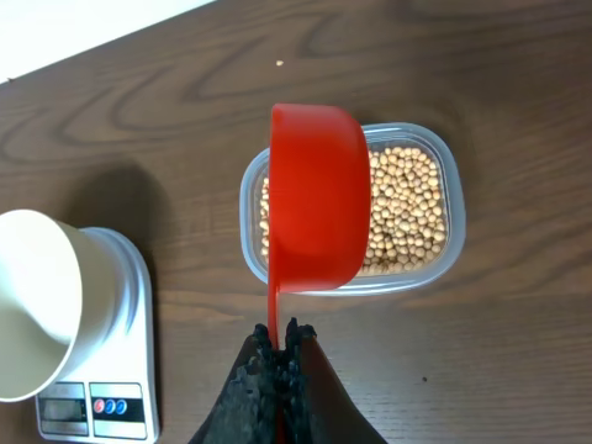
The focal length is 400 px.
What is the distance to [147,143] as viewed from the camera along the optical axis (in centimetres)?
44.2

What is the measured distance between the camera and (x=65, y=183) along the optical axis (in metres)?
0.473

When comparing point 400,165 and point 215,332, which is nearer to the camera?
point 400,165

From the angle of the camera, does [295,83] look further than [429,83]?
Yes

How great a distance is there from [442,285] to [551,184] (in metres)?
0.113

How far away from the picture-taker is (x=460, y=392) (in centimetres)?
31.7

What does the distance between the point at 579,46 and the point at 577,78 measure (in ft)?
0.088

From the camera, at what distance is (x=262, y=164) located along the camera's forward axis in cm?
31.6

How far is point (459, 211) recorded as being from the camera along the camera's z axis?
26.9cm

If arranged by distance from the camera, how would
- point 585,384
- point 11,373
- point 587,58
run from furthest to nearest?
point 11,373, point 587,58, point 585,384

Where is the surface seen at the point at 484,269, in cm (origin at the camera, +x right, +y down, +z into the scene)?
(14.7, 3.7, 32.4)

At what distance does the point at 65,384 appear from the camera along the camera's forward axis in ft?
1.330

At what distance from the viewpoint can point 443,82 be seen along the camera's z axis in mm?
354

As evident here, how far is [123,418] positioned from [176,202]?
0.222 metres

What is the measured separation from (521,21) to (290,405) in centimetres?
38.7

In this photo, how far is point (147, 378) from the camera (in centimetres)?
37.7

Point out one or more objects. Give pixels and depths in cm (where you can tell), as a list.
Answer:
- thin handle (273, 313)
- red scoop (317, 196)
- bowl (14, 302): 40.3 cm
- clear tub (452, 228)

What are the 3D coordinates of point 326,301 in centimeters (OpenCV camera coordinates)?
(2.6, 7.0, 35.7)
